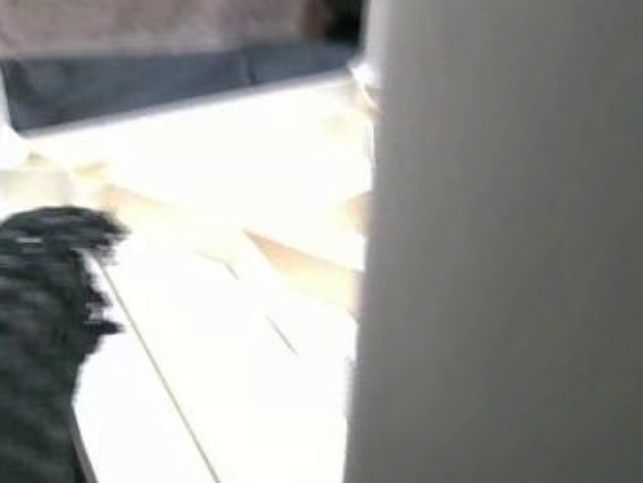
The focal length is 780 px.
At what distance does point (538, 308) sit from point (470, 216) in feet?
0.036

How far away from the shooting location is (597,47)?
75 mm

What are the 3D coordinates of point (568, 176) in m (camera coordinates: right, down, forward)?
(0.022, -0.006, 0.072)

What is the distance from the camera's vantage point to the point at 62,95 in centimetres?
65.5

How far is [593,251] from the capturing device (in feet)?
0.213

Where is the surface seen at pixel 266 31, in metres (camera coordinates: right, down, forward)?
(-0.075, -0.285, 1.036)

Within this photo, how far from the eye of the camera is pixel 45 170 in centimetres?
46.2

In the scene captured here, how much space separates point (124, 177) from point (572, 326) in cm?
42.7

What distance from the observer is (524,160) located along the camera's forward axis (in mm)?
79

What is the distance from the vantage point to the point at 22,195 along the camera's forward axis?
44.6cm

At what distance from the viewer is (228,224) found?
0.434 m

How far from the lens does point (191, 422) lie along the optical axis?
311 mm

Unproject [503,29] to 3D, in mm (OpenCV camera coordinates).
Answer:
(18, -22, 80)

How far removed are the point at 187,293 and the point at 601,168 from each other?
0.318 m

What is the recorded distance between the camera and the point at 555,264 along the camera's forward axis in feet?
0.214
